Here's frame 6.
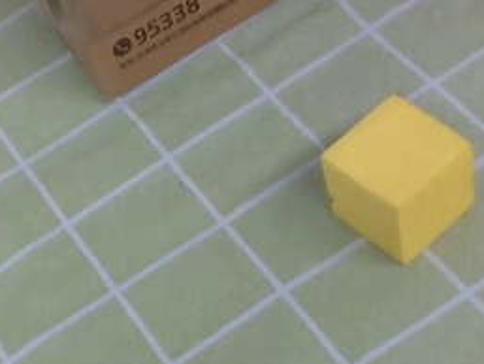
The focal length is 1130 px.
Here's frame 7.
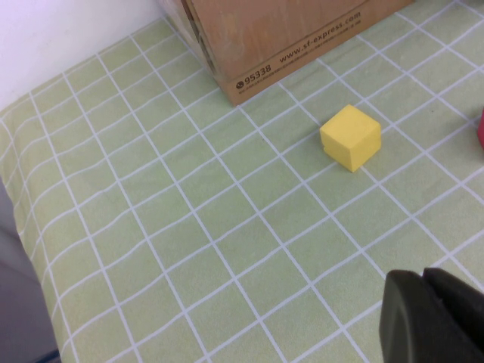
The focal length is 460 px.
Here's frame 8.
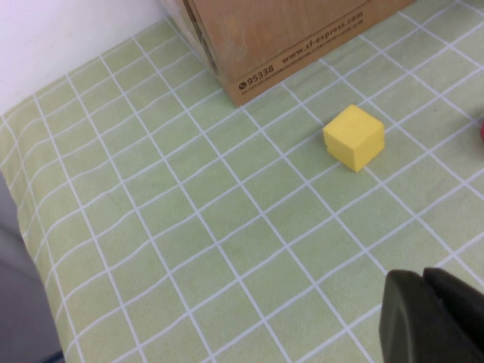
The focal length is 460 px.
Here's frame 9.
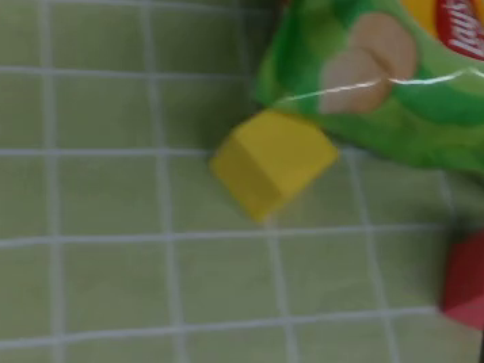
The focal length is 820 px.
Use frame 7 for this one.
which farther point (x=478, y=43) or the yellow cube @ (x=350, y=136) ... Point (x=478, y=43).
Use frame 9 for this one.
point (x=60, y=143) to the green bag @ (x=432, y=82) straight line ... 0.161 m.
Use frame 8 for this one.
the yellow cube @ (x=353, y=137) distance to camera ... 0.381 m.
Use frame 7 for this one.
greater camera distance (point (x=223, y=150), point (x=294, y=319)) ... Point (x=223, y=150).
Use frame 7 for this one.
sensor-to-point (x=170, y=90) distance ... 0.519 m.
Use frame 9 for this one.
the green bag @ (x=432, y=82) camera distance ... 0.343 m.
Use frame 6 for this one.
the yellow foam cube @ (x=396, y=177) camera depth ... 0.389 m.
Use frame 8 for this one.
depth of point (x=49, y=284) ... 0.439 m.
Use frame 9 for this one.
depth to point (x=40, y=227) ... 0.335 m.
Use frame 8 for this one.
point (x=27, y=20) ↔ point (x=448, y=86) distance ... 0.462 m.
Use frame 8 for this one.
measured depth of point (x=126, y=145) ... 0.495 m.
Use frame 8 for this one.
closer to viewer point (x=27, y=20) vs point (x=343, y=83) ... Point (x=343, y=83).
